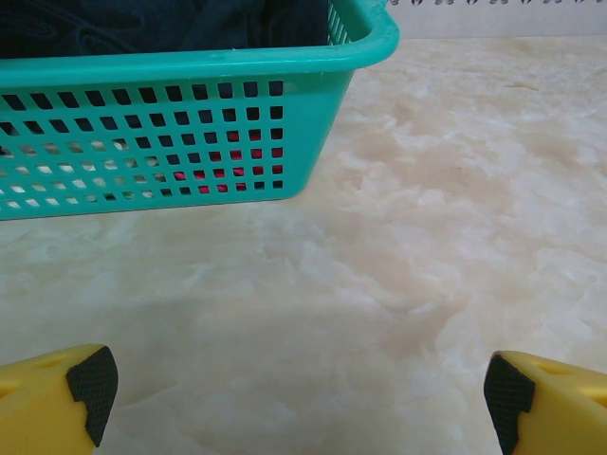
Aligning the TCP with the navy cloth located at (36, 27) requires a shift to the left.
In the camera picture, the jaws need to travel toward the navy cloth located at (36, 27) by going up.
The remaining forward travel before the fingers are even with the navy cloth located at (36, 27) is 0.088 m.
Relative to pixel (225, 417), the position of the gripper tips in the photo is higher.
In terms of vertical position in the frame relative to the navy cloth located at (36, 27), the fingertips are further down.
